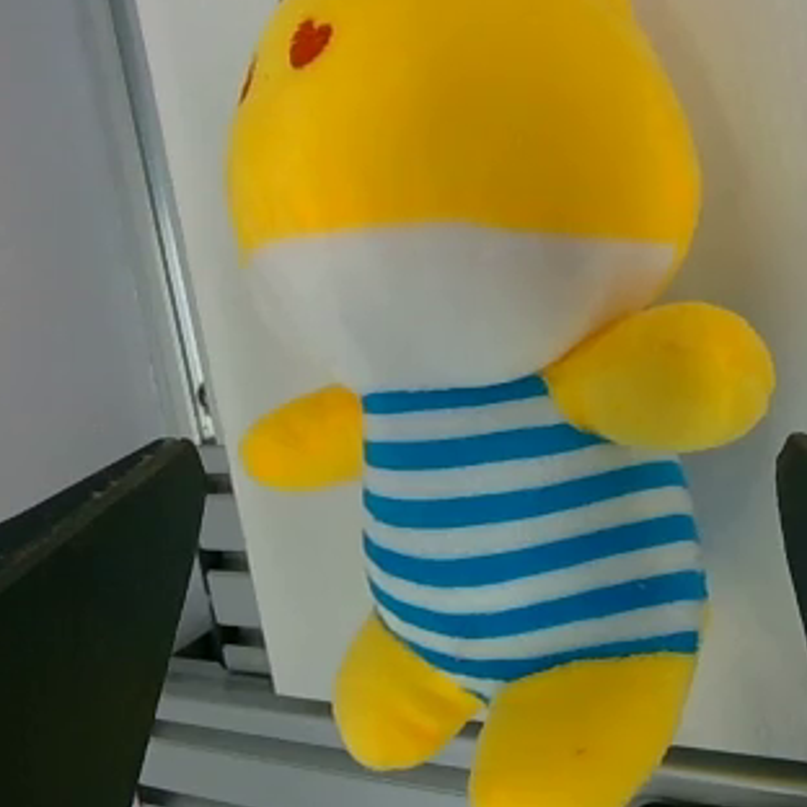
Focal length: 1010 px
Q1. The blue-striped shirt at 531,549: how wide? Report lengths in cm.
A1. Roughly 7.2 centimeters.

